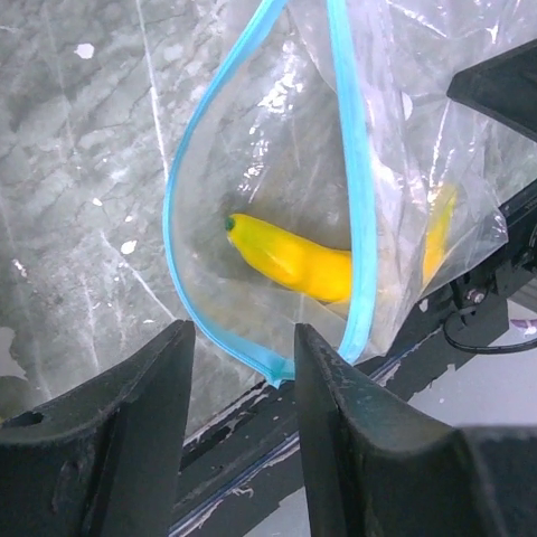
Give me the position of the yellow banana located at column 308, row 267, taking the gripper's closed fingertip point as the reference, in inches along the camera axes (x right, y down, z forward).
[1.2, -0.8, 4.8]

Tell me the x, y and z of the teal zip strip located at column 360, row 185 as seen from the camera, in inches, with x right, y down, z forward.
[1.2, -1.1, 6.1]

